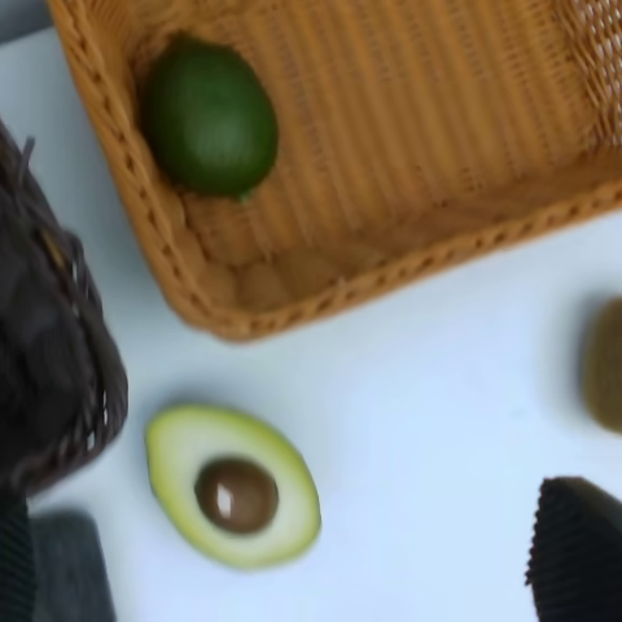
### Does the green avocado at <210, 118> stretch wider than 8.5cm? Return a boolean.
false

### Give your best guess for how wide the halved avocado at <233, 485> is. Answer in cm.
6.5

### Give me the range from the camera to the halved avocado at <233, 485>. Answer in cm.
35.4

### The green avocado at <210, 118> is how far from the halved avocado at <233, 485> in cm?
16.3

